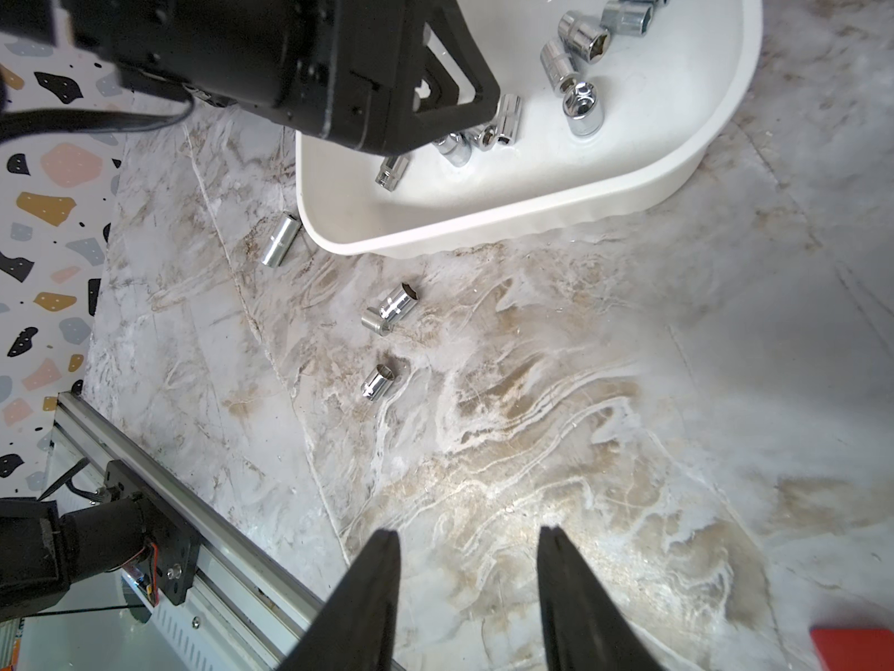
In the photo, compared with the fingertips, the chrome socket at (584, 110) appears higher.
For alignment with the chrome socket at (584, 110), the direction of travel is right.
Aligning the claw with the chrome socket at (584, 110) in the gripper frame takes 2.4 in right and 3.9 in up.
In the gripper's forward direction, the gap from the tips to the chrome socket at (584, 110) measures 6.9 in.
